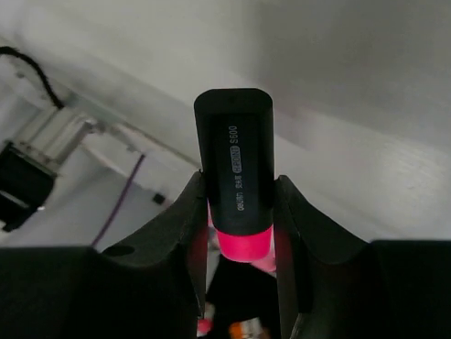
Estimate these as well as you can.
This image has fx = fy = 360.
[request] With the gripper opened to 1 cm, will the pink-ended black marker @ (234, 117) fit between the fingers?
(A) No
(B) Yes
[reply] A
